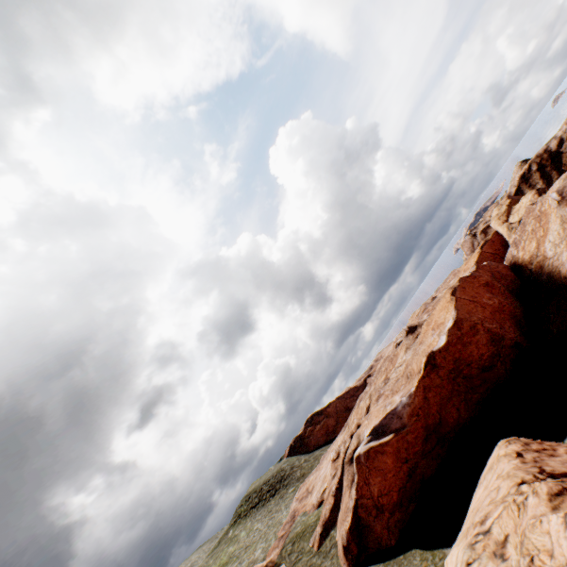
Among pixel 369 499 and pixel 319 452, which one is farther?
pixel 319 452

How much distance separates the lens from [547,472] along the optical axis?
14620mm

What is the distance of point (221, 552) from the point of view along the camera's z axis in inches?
1963

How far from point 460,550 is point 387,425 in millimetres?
12729

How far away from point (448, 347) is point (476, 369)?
3499mm

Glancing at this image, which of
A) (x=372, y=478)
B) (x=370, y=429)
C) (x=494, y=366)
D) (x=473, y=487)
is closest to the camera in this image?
(x=473, y=487)

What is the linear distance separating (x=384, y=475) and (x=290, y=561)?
52.0 ft

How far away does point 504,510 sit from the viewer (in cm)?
1329

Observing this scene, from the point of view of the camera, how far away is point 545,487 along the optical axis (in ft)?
40.0

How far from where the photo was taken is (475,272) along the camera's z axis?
1537 inches

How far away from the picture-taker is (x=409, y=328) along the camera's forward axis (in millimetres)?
50635

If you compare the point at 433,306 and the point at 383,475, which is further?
the point at 433,306

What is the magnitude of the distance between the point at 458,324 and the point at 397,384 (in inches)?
411

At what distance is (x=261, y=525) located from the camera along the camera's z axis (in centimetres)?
4733

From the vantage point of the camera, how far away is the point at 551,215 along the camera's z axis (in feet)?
122

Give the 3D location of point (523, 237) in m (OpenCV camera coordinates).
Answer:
(33.83, -6.50, 42.76)

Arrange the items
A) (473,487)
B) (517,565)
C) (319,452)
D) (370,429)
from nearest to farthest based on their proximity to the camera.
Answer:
1. (517,565)
2. (473,487)
3. (370,429)
4. (319,452)

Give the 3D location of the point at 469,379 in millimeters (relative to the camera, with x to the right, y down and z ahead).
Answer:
(17398, 9015, 28484)

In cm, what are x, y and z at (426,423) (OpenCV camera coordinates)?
(1207, 1176, 2564)

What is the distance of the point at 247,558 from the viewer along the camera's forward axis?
38376 mm

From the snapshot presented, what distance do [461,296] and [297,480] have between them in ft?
142

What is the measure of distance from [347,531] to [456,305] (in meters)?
22.4

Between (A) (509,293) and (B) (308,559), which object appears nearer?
(B) (308,559)
